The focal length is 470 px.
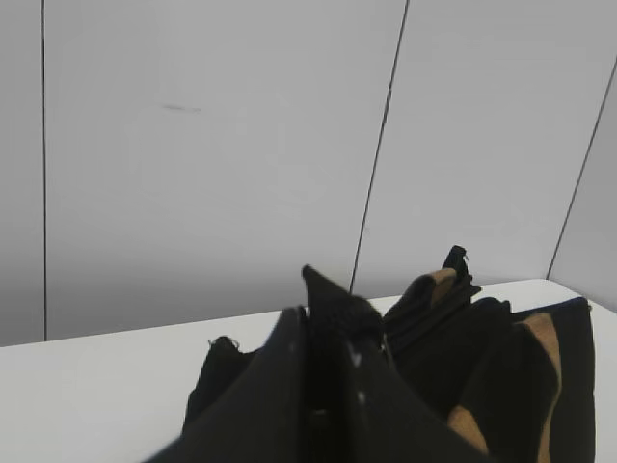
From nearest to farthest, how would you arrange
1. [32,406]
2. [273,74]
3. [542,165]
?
1. [32,406]
2. [273,74]
3. [542,165]

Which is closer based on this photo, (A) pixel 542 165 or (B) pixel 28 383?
(B) pixel 28 383

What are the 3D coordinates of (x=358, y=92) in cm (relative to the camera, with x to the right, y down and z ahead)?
(6.0, -16.1, 60.8)

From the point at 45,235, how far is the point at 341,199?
36.1 cm

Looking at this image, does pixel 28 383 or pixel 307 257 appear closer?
pixel 28 383

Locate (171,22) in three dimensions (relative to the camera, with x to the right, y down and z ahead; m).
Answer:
(-0.147, -0.205, 0.501)

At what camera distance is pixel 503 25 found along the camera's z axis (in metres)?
0.654

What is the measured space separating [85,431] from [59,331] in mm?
211

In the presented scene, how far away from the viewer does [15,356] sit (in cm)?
45.9

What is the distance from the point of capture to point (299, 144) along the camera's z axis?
0.602m

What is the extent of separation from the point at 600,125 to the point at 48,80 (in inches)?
31.21

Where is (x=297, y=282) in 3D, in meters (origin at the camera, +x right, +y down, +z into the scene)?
(-0.020, 0.092, 0.671)

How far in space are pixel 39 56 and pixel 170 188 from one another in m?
0.183

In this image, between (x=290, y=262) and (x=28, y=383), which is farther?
(x=290, y=262)

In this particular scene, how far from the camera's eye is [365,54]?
59.5 cm

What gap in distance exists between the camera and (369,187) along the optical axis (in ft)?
2.177

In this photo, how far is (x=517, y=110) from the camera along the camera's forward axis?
2.334ft

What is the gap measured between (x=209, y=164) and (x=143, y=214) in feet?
0.318

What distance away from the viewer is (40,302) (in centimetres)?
54.2

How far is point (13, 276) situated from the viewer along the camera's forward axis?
1.706ft

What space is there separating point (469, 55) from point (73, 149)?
51.2 centimetres

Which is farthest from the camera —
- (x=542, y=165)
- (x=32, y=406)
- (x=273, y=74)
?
(x=542, y=165)

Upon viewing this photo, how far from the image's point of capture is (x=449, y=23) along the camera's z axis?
2.041 feet
